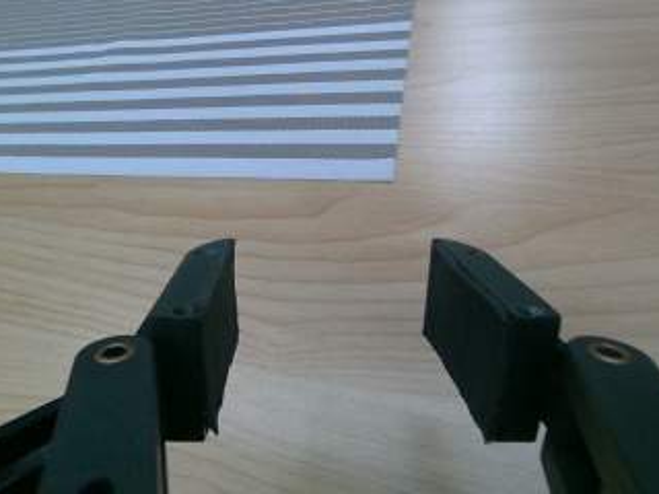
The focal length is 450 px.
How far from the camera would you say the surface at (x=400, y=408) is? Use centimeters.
14.2 cm
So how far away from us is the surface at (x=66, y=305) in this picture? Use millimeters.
183 mm
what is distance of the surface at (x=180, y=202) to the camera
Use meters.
0.213 m
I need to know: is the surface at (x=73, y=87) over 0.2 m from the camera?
yes
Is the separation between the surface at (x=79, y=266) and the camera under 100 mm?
no
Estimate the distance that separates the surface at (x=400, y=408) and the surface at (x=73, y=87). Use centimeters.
30.7 cm
